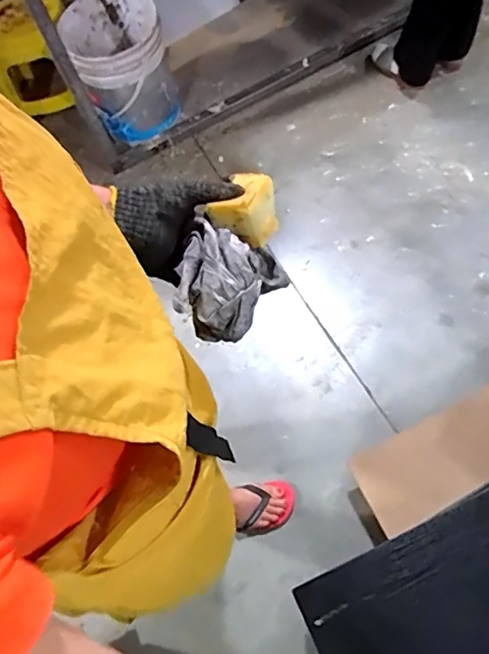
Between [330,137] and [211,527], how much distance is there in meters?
1.474

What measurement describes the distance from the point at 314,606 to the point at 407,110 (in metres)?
1.548

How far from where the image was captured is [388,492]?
3.865ft

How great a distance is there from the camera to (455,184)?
1.614m

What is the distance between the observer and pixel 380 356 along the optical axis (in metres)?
1.417

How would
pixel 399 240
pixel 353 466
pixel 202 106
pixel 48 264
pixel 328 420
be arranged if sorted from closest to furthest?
pixel 48 264, pixel 353 466, pixel 328 420, pixel 399 240, pixel 202 106

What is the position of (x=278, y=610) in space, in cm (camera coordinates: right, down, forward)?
(7.5, 63.2, 120.1)

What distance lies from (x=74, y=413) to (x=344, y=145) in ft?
5.542

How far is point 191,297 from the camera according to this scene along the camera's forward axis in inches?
19.53

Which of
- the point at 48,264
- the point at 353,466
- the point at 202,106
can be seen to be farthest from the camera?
the point at 202,106

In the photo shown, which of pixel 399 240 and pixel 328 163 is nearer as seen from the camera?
pixel 399 240

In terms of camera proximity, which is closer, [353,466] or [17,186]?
[17,186]

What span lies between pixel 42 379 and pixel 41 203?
96 millimetres

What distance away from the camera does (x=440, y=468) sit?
123.4 centimetres

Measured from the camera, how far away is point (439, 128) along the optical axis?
5.588 feet

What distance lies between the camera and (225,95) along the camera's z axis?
6.353 feet

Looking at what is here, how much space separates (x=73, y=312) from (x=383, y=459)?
3.589 ft

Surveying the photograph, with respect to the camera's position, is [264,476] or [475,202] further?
[475,202]

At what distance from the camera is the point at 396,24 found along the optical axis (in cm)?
189.3

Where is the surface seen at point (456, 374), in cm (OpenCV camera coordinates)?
(54.9, 12.3, 138.3)

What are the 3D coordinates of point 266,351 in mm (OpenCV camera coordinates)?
(59, 66, 1440)

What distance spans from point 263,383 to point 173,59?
1412mm

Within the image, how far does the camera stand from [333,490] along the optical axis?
4.212 feet
